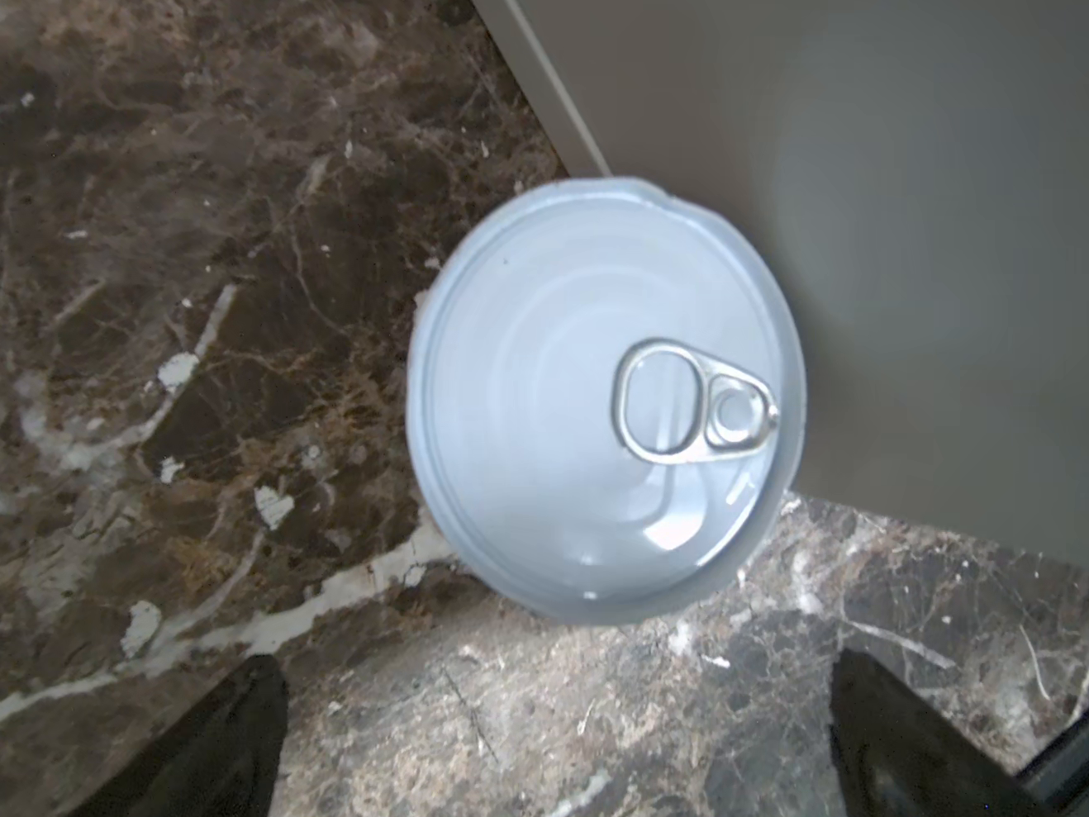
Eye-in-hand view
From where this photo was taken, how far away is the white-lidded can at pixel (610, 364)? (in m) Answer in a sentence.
Seen from the camera, the white-lidded can at pixel (610, 364) lies at a depth of 0.101 m.

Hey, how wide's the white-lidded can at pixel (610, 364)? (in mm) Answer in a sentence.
The breadth of the white-lidded can at pixel (610, 364) is about 74 mm.

